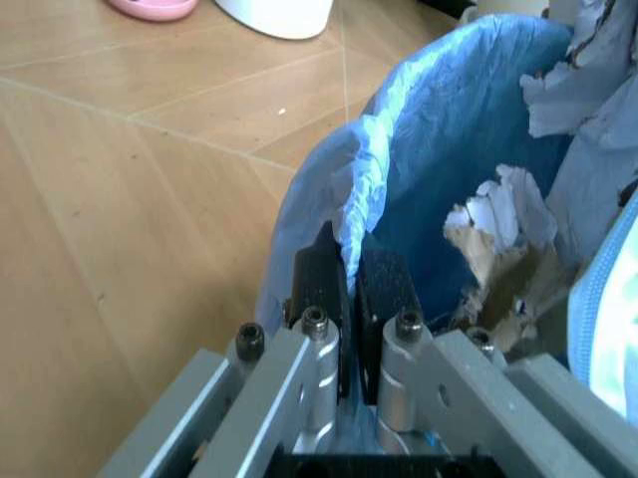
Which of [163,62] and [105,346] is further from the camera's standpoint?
[163,62]

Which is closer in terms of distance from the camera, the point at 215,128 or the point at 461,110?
the point at 461,110

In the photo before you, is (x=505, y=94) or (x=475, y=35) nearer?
(x=475, y=35)

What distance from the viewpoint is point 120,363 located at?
1.174 feet

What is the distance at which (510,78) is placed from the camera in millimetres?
167

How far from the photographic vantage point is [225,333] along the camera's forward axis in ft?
1.34

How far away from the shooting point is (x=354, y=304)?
0.350 ft

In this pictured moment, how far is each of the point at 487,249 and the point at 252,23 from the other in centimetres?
71.2

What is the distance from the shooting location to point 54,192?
42.3 centimetres

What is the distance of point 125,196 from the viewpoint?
45.3 centimetres

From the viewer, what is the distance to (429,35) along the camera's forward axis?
107.9 cm

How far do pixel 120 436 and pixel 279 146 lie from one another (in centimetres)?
41.1

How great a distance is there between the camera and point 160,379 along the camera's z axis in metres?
0.36

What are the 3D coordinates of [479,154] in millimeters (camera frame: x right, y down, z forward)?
(96, -38, 190)

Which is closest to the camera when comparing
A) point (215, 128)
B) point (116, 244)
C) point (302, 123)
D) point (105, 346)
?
point (105, 346)

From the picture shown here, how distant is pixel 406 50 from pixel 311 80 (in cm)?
40.0

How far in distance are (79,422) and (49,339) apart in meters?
0.08

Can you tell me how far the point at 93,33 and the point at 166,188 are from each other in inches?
12.02

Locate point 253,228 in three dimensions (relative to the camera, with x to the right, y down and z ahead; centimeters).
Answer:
(-9.9, -1.4, 50.4)

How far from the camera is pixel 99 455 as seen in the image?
1.036ft

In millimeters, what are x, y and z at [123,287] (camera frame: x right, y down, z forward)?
(-240, 44, 396)

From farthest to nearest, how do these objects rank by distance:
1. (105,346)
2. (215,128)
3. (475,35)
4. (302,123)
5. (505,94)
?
(302,123) > (215,128) > (105,346) > (505,94) > (475,35)

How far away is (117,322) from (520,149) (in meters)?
0.42
